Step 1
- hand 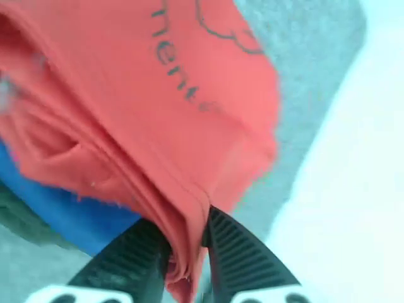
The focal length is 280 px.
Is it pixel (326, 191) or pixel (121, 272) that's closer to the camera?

Pixel (121, 272).

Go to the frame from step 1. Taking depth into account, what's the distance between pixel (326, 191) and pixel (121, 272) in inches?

15.2 inches.

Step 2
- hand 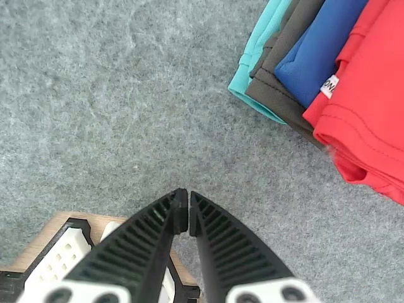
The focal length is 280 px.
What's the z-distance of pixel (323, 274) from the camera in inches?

10.3 inches.

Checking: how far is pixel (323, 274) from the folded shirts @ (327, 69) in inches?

7.6 inches.

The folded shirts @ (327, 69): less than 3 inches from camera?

No.

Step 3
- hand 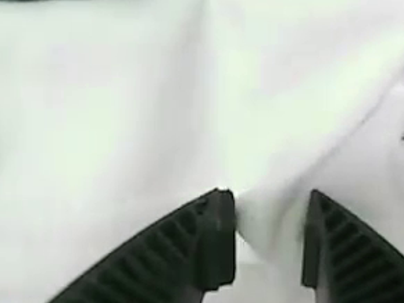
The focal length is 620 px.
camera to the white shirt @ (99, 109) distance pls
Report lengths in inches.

5.0 inches.

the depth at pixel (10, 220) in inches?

5.3 inches.

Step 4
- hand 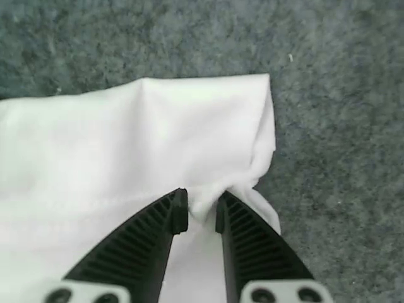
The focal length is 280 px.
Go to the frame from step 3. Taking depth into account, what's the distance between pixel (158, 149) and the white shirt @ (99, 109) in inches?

0.6 inches.

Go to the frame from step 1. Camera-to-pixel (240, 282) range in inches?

3.3 inches.

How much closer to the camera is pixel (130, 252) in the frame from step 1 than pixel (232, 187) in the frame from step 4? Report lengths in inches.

1.3 inches.

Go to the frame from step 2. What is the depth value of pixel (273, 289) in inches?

2.9 inches.

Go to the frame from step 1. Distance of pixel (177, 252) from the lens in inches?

4.4 inches.

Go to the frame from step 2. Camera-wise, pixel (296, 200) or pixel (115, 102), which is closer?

Pixel (115, 102).

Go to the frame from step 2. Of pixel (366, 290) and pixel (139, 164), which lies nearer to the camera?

Pixel (139, 164).

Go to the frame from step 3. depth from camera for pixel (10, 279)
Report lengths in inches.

5.5 inches.

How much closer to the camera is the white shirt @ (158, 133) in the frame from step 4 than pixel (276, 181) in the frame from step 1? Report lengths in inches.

11.8 inches.

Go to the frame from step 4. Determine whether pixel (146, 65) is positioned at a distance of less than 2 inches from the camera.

No.

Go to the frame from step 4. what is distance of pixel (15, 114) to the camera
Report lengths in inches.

4.5 inches.

